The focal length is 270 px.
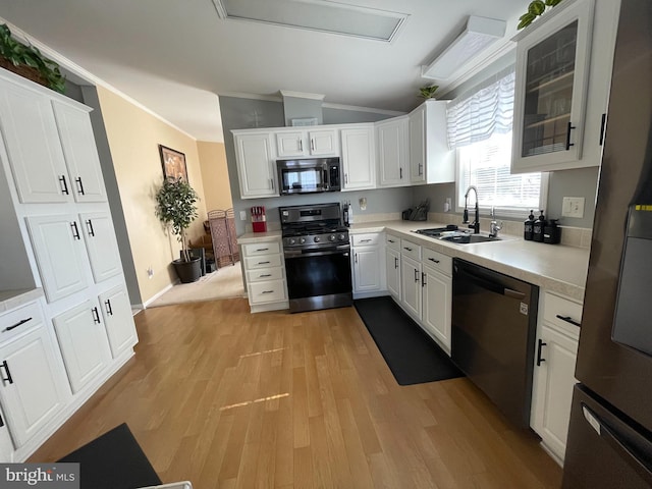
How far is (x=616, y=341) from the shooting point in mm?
749

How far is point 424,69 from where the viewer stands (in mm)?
2549

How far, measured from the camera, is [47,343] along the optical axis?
1674 mm

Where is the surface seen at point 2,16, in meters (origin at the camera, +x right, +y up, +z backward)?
(-2.58, 1.82, -2.13)

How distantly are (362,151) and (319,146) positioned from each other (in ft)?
1.81

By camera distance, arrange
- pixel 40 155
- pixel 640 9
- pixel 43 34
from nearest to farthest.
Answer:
pixel 640 9
pixel 40 155
pixel 43 34

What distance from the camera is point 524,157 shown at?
1682 mm

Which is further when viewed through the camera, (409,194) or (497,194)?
(409,194)

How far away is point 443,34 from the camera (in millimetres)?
2010

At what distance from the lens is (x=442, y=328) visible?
82.4 inches

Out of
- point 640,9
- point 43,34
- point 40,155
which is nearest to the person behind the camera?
point 640,9

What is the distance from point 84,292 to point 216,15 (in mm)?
2283

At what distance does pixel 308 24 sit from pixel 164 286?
4.11m

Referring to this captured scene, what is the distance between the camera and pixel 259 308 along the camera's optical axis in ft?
10.9

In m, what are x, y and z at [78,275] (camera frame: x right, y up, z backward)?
(-1.81, -0.23, -1.96)

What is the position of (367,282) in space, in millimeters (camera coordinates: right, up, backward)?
(517, -479, -3348)

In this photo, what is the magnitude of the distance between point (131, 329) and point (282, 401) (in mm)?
1696

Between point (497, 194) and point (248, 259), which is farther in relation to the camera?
point (248, 259)

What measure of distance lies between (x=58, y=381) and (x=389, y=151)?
3.64 m

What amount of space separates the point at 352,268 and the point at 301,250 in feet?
2.30

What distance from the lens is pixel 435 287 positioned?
2.16 meters

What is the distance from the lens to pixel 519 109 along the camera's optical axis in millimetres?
1674
